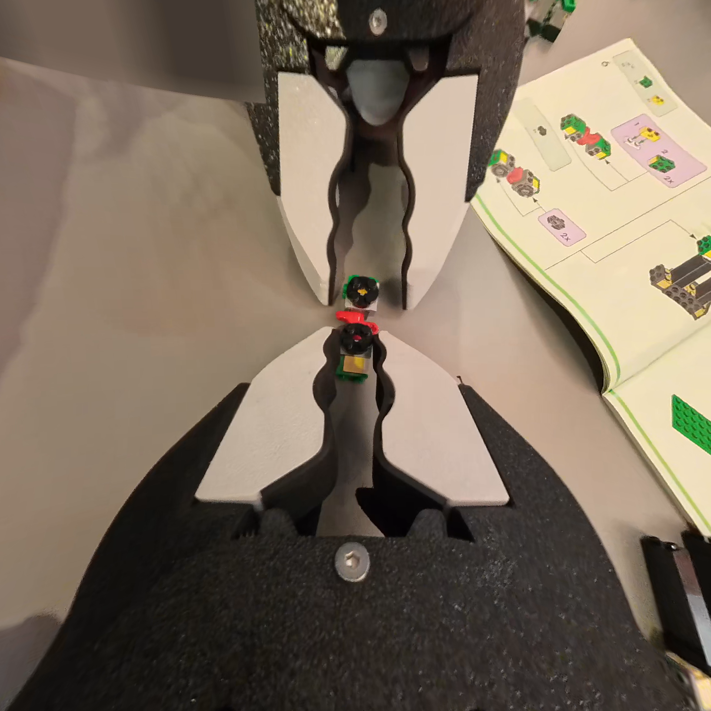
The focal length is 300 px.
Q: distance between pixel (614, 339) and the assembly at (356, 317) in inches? 5.4 inches.
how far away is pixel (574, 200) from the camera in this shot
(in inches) 7.3 inches.
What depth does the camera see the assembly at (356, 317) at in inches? 6.0 inches.
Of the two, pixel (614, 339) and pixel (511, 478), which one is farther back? Pixel (614, 339).
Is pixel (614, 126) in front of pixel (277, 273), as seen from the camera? No.
